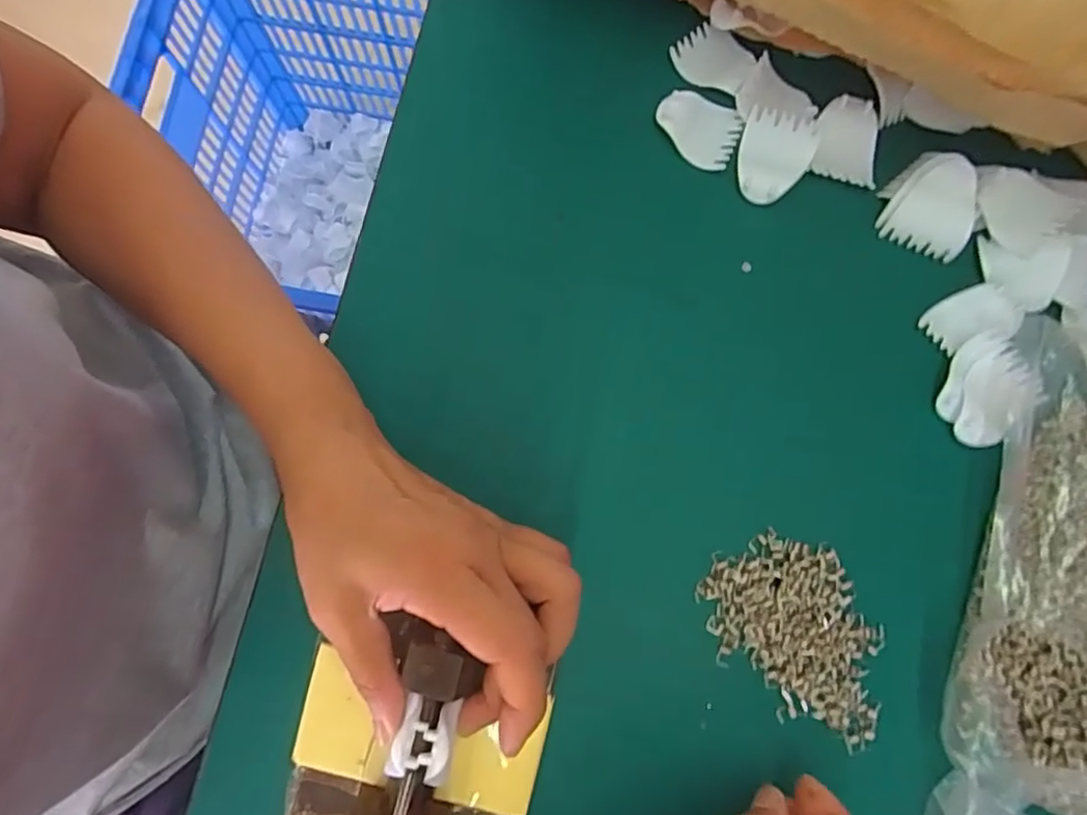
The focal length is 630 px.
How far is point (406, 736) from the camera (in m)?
0.241
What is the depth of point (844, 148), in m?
0.342
